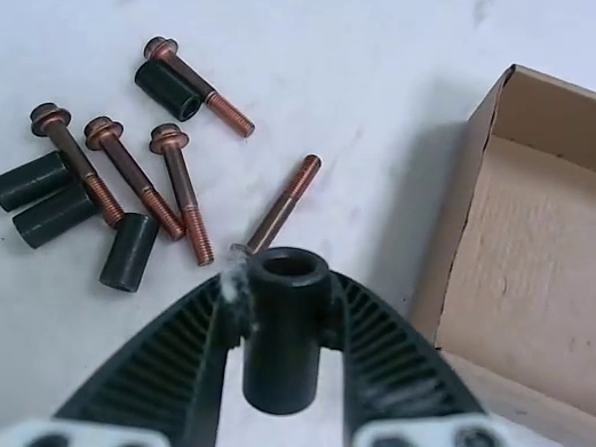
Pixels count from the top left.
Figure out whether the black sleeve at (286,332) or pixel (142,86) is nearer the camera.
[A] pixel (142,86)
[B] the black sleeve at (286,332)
B
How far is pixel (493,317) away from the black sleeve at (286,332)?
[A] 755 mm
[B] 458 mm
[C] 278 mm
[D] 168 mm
D
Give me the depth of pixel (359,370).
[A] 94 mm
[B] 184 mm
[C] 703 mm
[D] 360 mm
A
